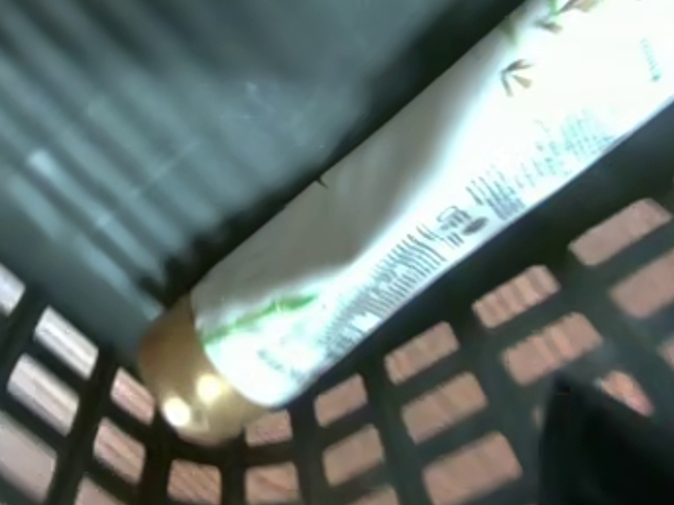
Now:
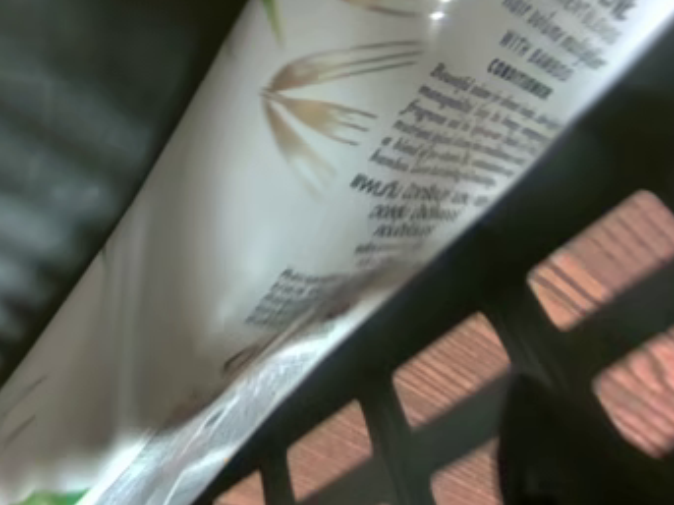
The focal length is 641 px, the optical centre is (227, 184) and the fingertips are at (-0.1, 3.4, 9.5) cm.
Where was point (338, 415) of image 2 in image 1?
[430, 331]
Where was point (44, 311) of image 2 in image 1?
[250, 224]
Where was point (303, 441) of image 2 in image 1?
[401, 347]
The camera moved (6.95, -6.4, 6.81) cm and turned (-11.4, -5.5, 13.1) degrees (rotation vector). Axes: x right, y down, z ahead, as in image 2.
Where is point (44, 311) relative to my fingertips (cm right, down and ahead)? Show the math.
In image 1: (250, 224)
Lens distortion: small
With the camera's turn undone = (250, 224) rotated by (11.4, 5.5, -13.1) degrees = (306, 83)
Shift in x = 306 - 44 = 262 px
Pixels from centre = 306 - 227 = 79 px
Depth = (focal length × move right - pixels from centre × move ahead) / shift = (641 × 6.95 - 79 × 6.81) / 262 = (4454.95 - 537.99) / 262 = 3916.96 / 262 = 15.0 cm
Right of the camera = (x - centre x) × depth / focal length = (44 - 227) × 15.0 / 641 = -4.3 cm
Down from the camera = (y - centre y) × depth / focal length = (311 - 184) × 15.0 / 641 = 3.0 cm
From the fingertips = (right, down, depth) - fingertips = (-4.3, 3.0, 15.0) - (-0.1, 3.4, 9.5) = (-4.2, -0.4, 5.5) cm
Between the fingers? no
